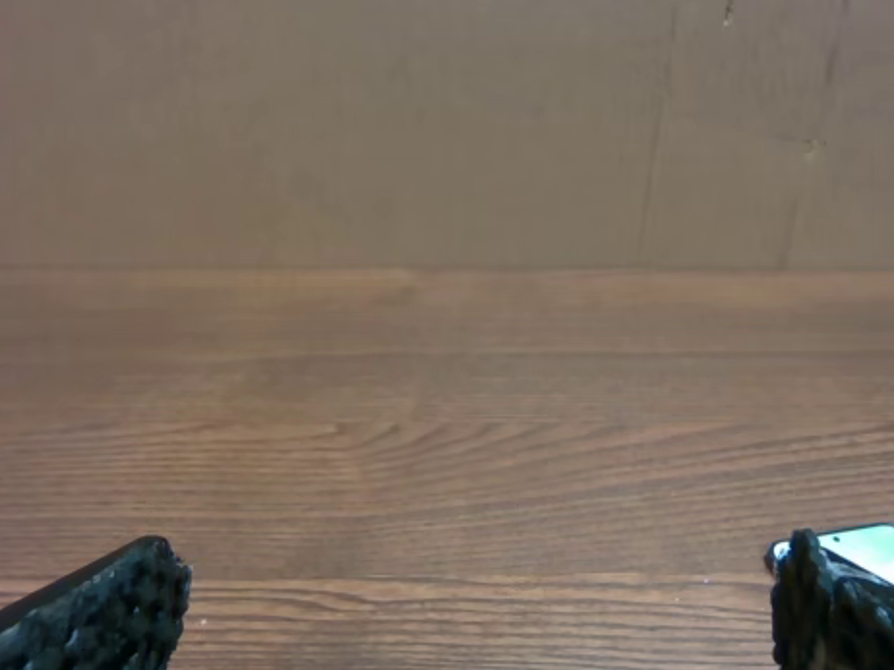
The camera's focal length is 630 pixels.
The phone is located 295 mm from the end effector's fingertips.
